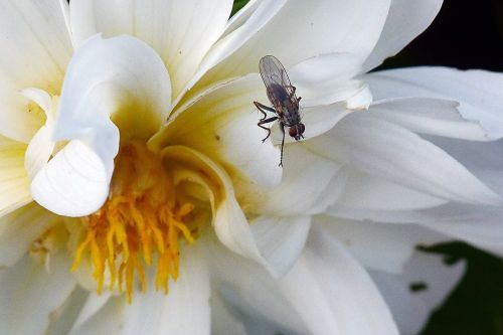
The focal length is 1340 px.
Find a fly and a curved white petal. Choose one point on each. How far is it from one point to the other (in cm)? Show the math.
Fly: pixel (280, 101), depth ~ 11.8 cm
Curved white petal: pixel (92, 125), depth ~ 11.0 cm
Difference in the image plane ~ 1.6 cm
Depth difference = 11.8 - 11.0 = 0.8 cm
Straight-line distance = sqrt(difference in the image plane**2 + depth difference**2) = sqrt(1.6**2 + 0.8**2) = 1.8 cm
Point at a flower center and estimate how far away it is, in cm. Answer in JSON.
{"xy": [137, 224], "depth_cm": 13.3}
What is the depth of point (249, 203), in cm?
13.2
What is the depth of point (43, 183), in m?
0.114
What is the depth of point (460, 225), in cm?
14.2
